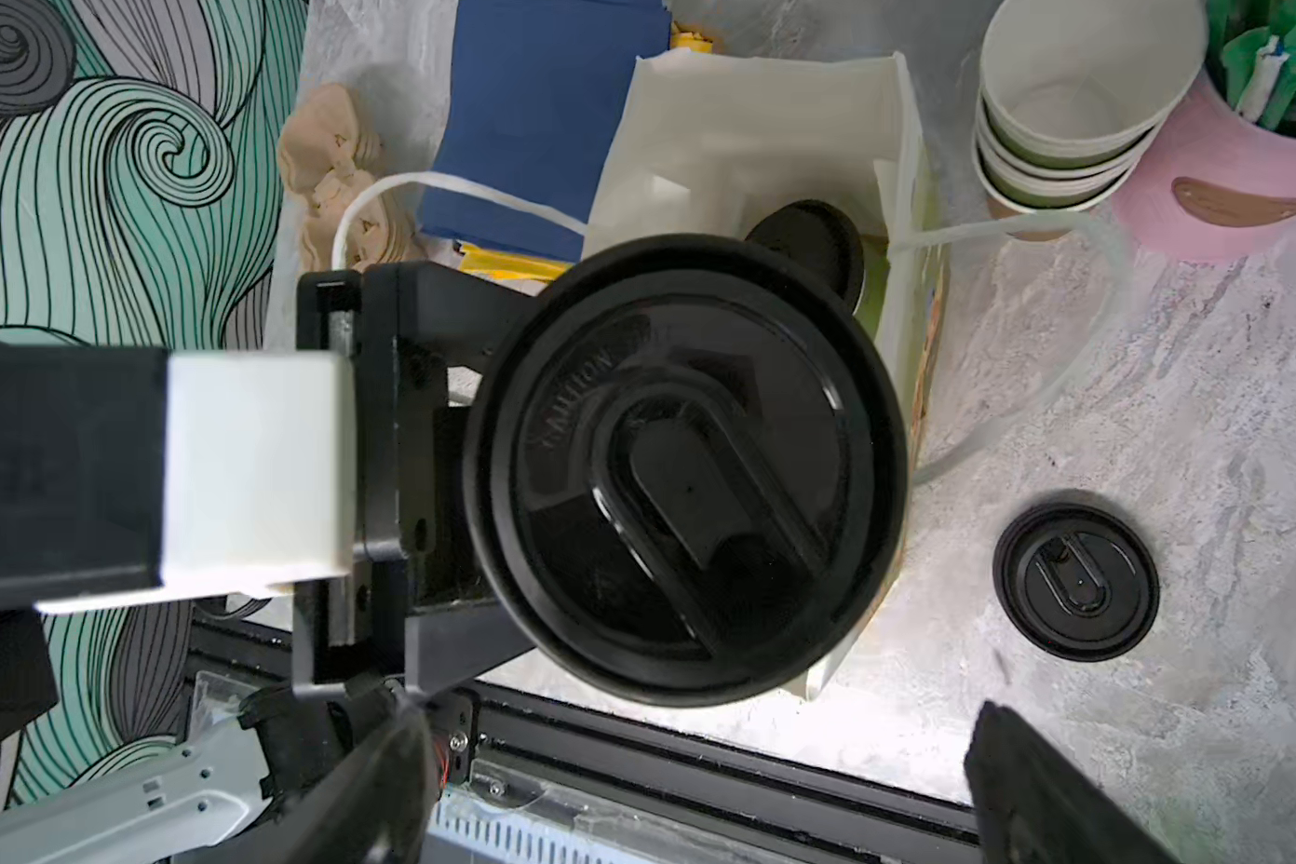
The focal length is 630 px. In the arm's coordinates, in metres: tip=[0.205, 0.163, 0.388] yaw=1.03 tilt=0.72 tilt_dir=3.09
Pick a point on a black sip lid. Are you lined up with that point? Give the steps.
Black sip lid: pixel (682, 469)
Where the gripper would land if lowered straight down: (730, 705)
Offset right in the image ~ -0.008 m
Offset up in the image ~ 0.038 m
Image right, in the arm's axes = (cos(yaw), sin(yaw)) = (cos(1.03), sin(1.03)) = (0.515, 0.857)
Image up, in the arm's axes = (-sin(yaw), cos(yaw)) = (-0.857, 0.515)
Move = offset right * image right + offset up * image up = -0.008 * (0.515, 0.857) + 0.038 * (-0.857, 0.515) = (-0.037, 0.013) m
Goal = tip + move = (0.205, 0.163) + (-0.037, 0.013) = (0.168, 0.176) m
Length of the move = sqrt((-0.037)**2 + 0.013**2) = 0.039 m
Lined up (within 0.02 m)? 0.039 >= 0.02, so no
